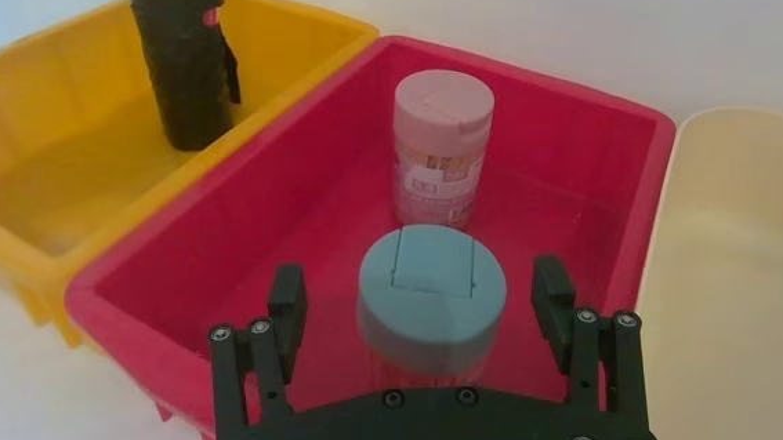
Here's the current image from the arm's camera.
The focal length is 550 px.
> Grasp planning: width of the grey-blue lid?
around 4.6 cm
> Which sits in front relative to the camera, the yellow bin @ (65,160) or the grey-blue lid?
the grey-blue lid
> Estimate how far the yellow bin @ (65,160) lies from the grey-blue lid @ (430,282) in the physical scene.
around 26.9 cm
